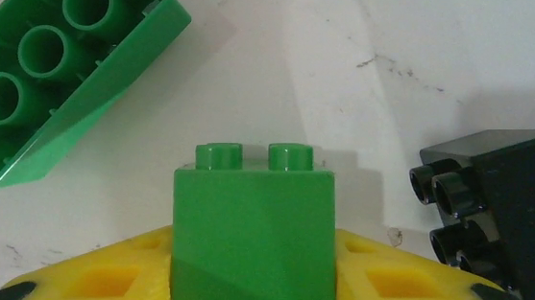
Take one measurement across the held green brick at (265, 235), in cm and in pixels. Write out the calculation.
Physical size ~ 3.2 cm
Edges: (173, 235), (334, 235)
Apparent size = 334 - 173 = 161 px
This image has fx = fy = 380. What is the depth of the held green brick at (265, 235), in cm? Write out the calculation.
Depth = focal length * physical size / apparent size = 380 * 3.2 / 161 = 7.6 cm
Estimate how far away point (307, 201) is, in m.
0.074
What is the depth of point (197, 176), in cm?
7.5
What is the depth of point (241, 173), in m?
0.075
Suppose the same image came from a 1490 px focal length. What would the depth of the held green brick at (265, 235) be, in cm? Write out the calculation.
Depth = focal length * physical size / apparent size = 1490 * 3.2 / 161 = 29.6 cm
